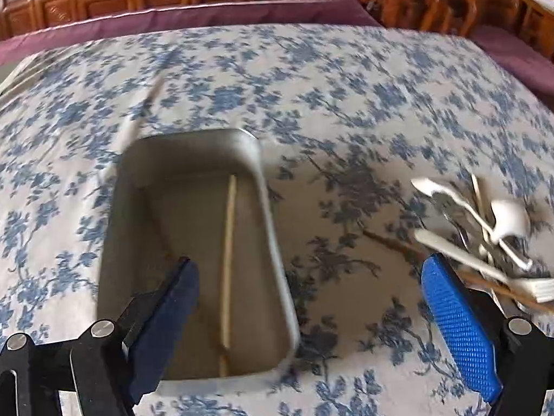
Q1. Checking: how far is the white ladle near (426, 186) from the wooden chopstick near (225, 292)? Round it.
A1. Taking depth into account, the white ladle near (426, 186) and the wooden chopstick near (225, 292) are 8in apart.

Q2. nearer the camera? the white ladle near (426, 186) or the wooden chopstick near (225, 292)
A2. In the comparison between the white ladle near (426, 186) and the wooden chopstick near (225, 292), the closer to the camera is the wooden chopstick.

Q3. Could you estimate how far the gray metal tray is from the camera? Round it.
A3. In camera coordinates, the gray metal tray has a depth of 12in.

